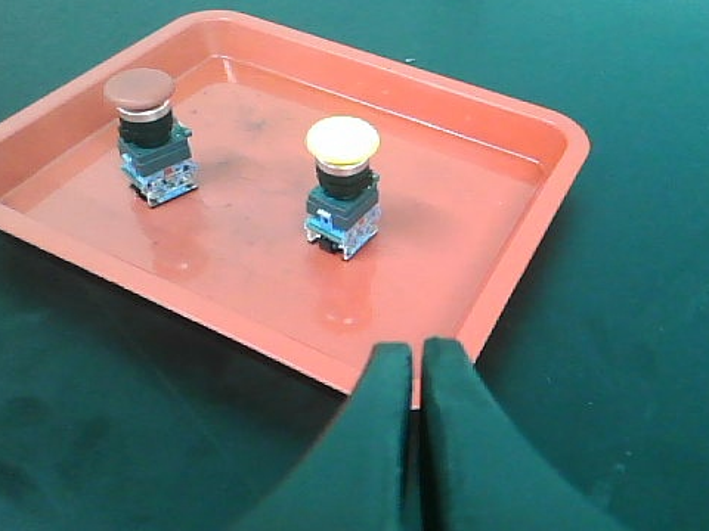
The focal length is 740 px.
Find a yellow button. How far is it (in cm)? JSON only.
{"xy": [338, 139], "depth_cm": 38.9}
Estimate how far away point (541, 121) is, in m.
0.50
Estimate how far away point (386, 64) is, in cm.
53.4
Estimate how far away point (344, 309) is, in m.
0.40
